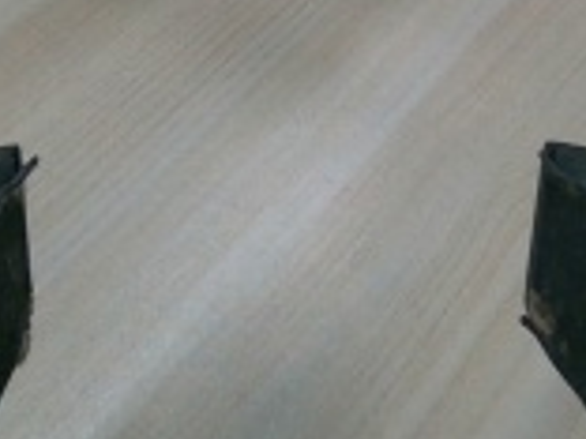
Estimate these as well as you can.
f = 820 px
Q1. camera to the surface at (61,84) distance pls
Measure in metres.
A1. 0.168

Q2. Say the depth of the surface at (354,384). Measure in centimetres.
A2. 14.1

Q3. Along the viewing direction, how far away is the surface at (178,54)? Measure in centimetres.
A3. 17.3

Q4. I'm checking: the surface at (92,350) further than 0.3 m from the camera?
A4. Nope

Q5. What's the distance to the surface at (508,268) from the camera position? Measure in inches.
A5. 6.0

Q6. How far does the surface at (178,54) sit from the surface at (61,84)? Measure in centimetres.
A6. 2.6

